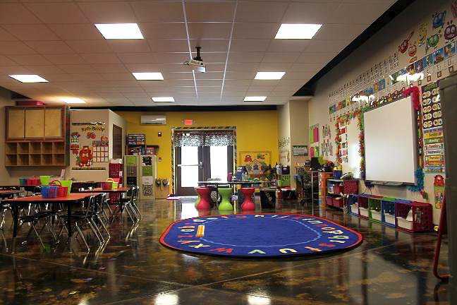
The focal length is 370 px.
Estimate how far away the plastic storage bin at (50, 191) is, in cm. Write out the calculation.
Edge pixels: (40, 191), (57, 191)
True size ≈ 24.4 cm
Size in pixels = 57 − 40 = 17 px
Depth = focal length × true size ÷ size in pixels = 370 × 24.4 ÷ 17 = 531.1 cm
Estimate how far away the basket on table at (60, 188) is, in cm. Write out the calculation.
Edge pixels: (50, 185), (67, 185)
True size ≈ 24.5 cm
Size in pixels = 67 − 50 = 17 px
Depth = focal length × true size ÷ size in pixels = 370 × 24.5 ÷ 17 = 533.2 cm
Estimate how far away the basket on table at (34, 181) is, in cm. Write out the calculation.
Edge pixels: (26, 182), (40, 182)
True size ≈ 34.1 cm
Size in pixels = 40 − 26 = 14 px
Depth = focal length × true size ÷ size in pixels = 370 × 34.1 ÷ 14 = 901.2 cm
